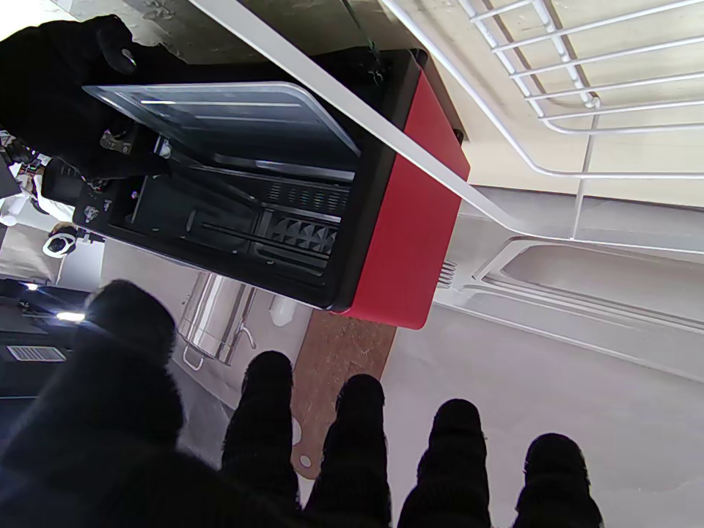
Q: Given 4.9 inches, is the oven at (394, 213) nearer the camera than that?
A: no
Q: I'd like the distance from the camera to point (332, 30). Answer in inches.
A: 11.4 inches
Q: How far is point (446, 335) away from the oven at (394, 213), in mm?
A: 292 millimeters
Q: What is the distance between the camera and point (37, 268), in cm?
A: 347.7 centimeters
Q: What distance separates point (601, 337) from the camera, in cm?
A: 42.7 centimeters
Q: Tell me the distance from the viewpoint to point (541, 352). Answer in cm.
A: 45.6 centimeters
